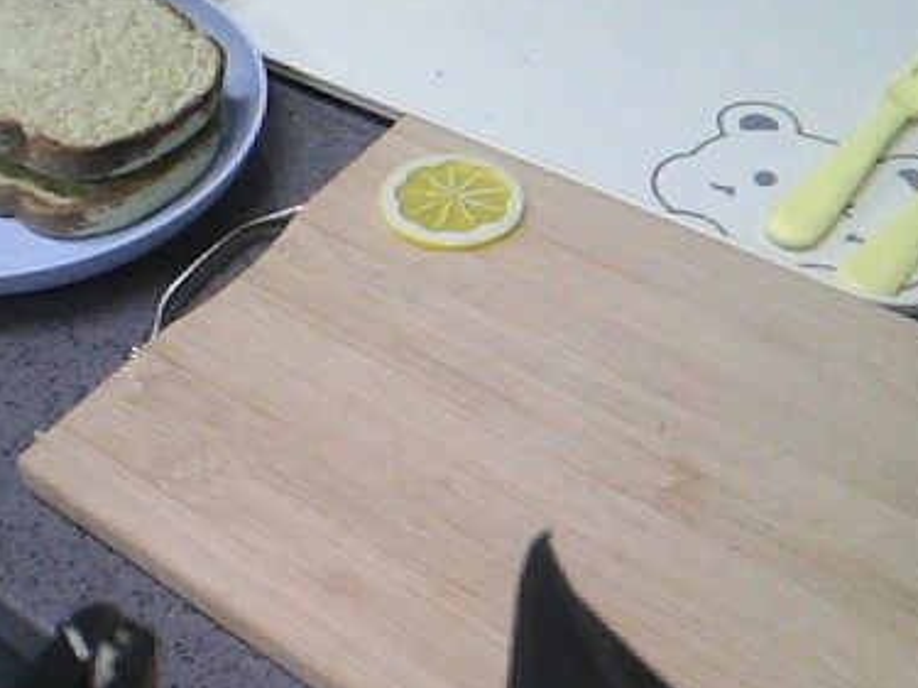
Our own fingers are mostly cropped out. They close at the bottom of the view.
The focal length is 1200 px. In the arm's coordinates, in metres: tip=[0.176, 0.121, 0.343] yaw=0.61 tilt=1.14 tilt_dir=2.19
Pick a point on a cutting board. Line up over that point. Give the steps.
Cutting board: at (816, 503)
Going straight down, the gripper lands: below the image
Gap right in the image ~ 0.153 m
Gap up in the image ~ 0.176 m
Image right, in the arm's axes = (cos(yaw), sin(yaw)) = (cos(0.61), sin(0.61)) = (0.820, 0.573)
Image up, in the arm's axes = (-sin(yaw), cos(yaw)) = (-0.573, 0.820)
Move = gap right * image right + gap up * image up = 0.153 * (0.820, 0.573) + 0.176 * (-0.573, 0.820) = (0.025, 0.232) m
Goal = tip + move = (0.176, 0.121) + (0.025, 0.232) = (0.201, 0.353) m
Length of the move = sqrt(0.025**2 + 0.232**2) = 0.233 m
Lined up to begin with (within 0.02 m)? 0.233 >= 0.02, so no
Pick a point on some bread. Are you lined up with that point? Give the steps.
Bread: at (67, 69)
Going straight down, the gripper lands: below the image
Gap right in the image ~ -0.104 m
Gap up in the image ~ 0.375 m
Image right, in the arm's axes = (cos(yaw), sin(yaw)) = (cos(0.61), sin(0.61)) = (0.820, 0.573)
Image up, in the arm's axes = (-sin(yaw), cos(yaw)) = (-0.573, 0.820)
Move = gap right * image right + gap up * image up = -0.104 * (0.820, 0.573) + 0.375 * (-0.573, 0.820) = (-0.300, 0.248) m
Goal = tip + move = (0.176, 0.121) + (-0.300, 0.248) = (-0.124, 0.369) m
Length of the move = sqrt((-0.300)**2 + 0.248**2) = 0.389 m
Lined up (within 0.02 m)? 0.389 >= 0.02, so no
